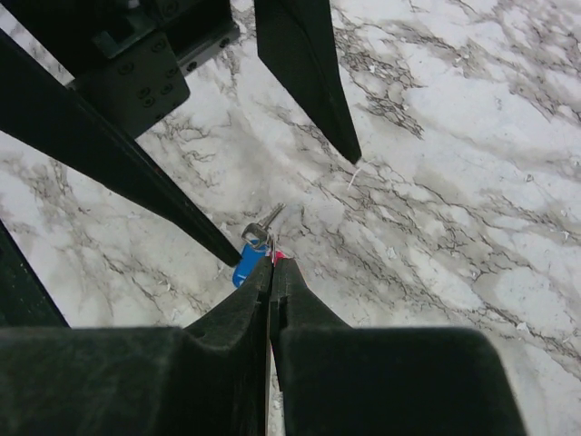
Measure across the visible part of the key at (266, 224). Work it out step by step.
Actual size: about 4.9 cm
Opposite edges: (248, 243), (284, 207)
Size in the image = sqrt((284 - 248)^2 + (243 - 207)^2) = 51 px
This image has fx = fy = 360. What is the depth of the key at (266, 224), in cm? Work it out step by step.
Depth = focal length * actual size / size in the image = 360 * 4.9 / 51 = 34.6 cm
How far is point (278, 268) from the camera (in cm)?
12.8
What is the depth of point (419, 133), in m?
0.348
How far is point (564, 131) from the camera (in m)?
0.332
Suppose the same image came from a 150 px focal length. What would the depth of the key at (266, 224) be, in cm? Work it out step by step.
Depth = focal length * actual size / size in the image = 150 * 4.9 / 51 = 14.4 cm
